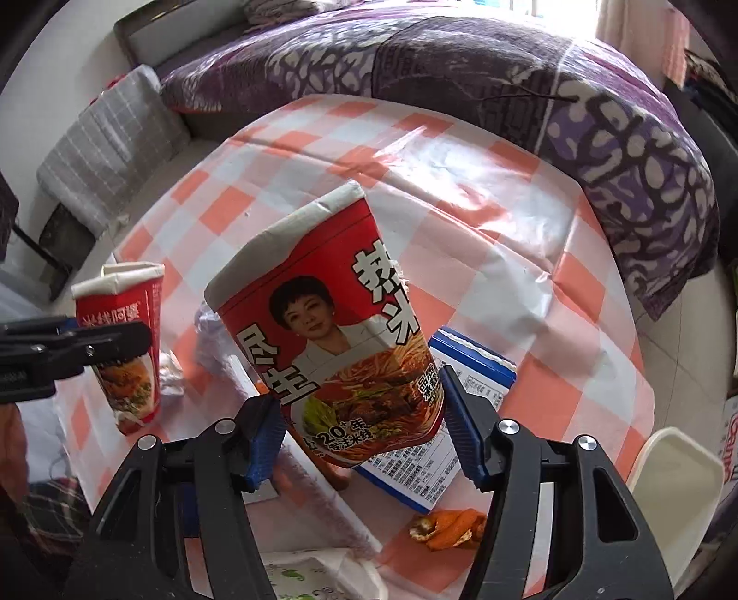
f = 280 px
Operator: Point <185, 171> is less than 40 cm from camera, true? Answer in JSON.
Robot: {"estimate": false}
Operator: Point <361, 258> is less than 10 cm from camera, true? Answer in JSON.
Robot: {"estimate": true}
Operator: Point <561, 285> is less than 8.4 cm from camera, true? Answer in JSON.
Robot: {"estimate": false}
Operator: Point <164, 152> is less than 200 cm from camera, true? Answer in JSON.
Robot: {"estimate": true}
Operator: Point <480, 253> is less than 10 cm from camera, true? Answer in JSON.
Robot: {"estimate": false}
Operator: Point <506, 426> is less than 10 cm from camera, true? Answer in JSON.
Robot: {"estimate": true}
